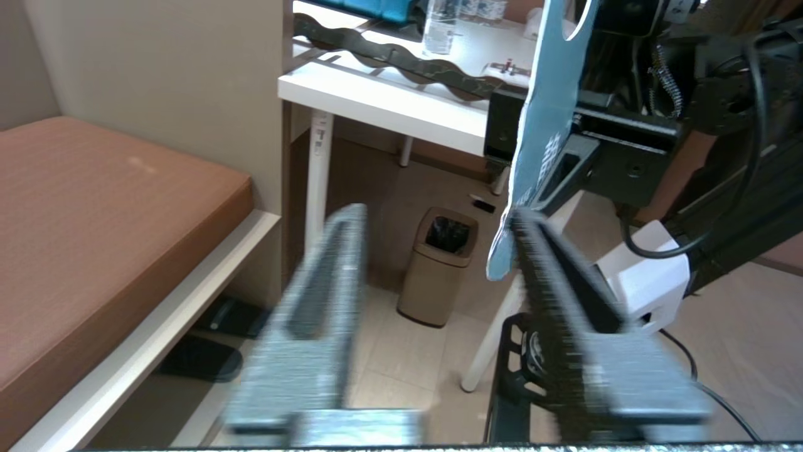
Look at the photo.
Q1. Could you tell me the width of the small bin in mm? A rough figure will do. Number only.
A1. 148

Q2. how big is the small bin lengthwise
Report lengths in mm. A rough figure will do. Number only.
A2. 341

Q3. Which lies at a shorter distance from the camera: the small bin or the white table leg at pixel (322, 117)?
A3. white table leg

